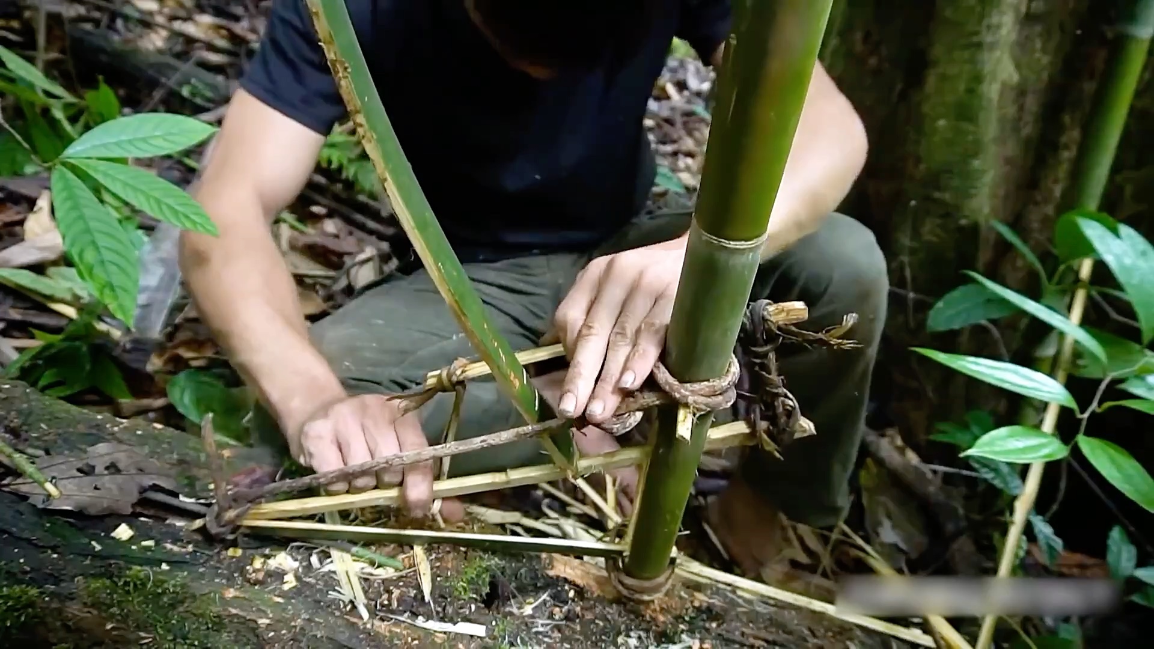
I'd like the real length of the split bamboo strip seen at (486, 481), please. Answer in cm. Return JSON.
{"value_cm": 38.9}
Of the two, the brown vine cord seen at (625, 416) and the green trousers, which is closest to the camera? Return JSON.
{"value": "brown vine cord"}
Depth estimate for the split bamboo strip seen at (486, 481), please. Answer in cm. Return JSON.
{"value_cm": 92.2}
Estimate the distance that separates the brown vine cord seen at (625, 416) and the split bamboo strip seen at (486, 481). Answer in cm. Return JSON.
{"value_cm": 14.1}
